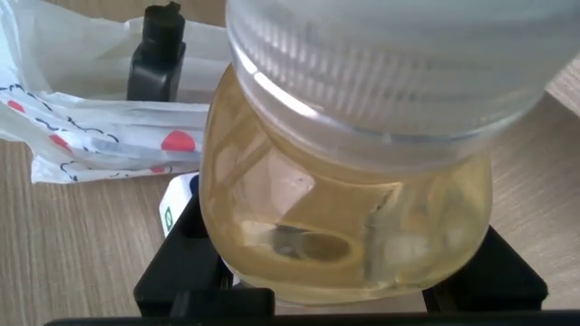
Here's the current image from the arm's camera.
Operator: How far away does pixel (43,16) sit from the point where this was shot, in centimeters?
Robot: about 27.7cm
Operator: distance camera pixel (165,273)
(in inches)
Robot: about 2.9in
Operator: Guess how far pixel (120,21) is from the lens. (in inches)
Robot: about 16.4in
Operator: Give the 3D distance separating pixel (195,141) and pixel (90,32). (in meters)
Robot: about 0.190m
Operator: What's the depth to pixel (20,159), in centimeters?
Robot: about 24.6cm
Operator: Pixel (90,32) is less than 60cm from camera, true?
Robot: yep
